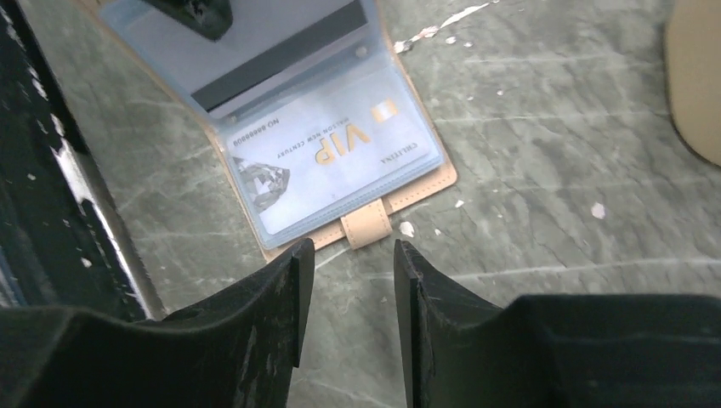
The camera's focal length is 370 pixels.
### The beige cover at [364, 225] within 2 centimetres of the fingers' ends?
No

